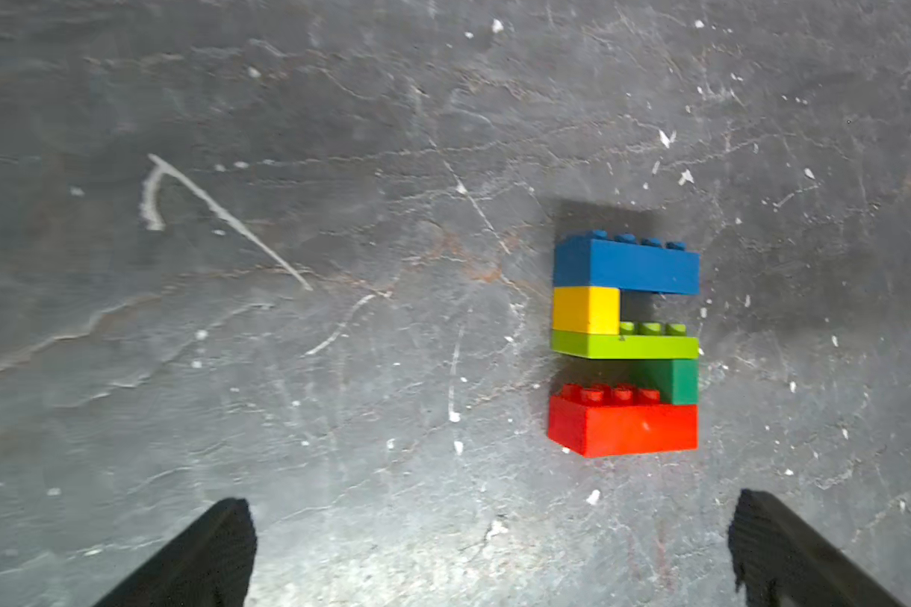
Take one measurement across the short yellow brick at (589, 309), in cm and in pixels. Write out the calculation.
True size: about 3.1 cm
Opposite edges: (553, 308), (620, 311)
Apparent size = sqrt((620 - 553)^2 + (311 - 308)^2) = 67 px
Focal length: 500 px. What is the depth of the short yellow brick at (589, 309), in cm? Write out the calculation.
Distance from the camera = focal length * true size / apparent size = 500 * 3.1 / 67 = 23.1 cm
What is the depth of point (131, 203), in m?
0.174
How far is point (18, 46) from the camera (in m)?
0.164
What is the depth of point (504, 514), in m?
0.223
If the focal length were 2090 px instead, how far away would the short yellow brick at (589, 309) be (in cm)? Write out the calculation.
Distance from the camera = focal length * true size / apparent size = 2090 * 3.1 / 67 = 96.7 cm
